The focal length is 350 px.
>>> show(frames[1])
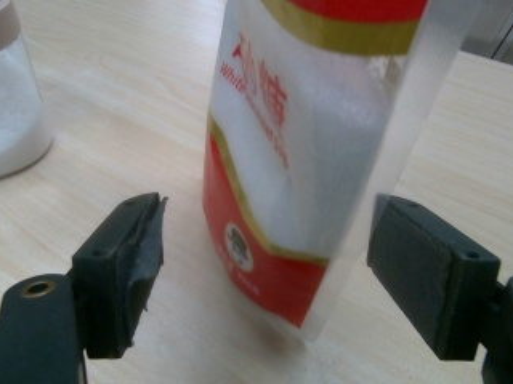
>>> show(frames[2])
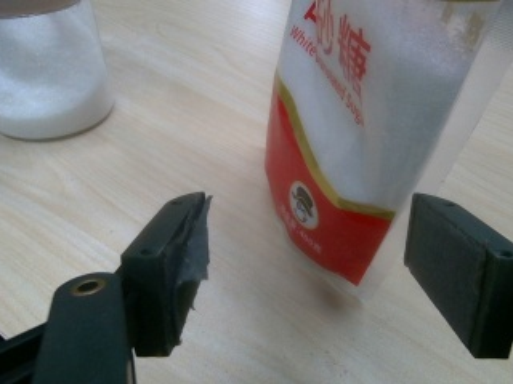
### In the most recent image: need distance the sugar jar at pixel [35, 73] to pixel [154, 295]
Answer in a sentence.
The direct distance between the sugar jar at pixel [35, 73] and pixel [154, 295] works out to 18.1cm.

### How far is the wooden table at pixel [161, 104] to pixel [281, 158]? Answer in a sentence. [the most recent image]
The distance of the wooden table at pixel [161, 104] from pixel [281, 158] is about 13.5cm.

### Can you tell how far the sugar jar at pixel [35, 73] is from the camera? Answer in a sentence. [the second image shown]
The camera's distance to the sugar jar at pixel [35, 73] comes out to 19.5cm.

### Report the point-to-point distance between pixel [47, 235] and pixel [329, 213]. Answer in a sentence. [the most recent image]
A string stretched from pixel [47, 235] to pixel [329, 213] would measure 14.1cm.

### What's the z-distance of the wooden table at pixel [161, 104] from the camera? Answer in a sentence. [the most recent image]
Along the camera's viewing axis, the wooden table at pixel [161, 104] is 26.1cm out.

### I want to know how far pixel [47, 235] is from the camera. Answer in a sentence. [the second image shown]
The scene depth at pixel [47, 235] is 18.0cm.

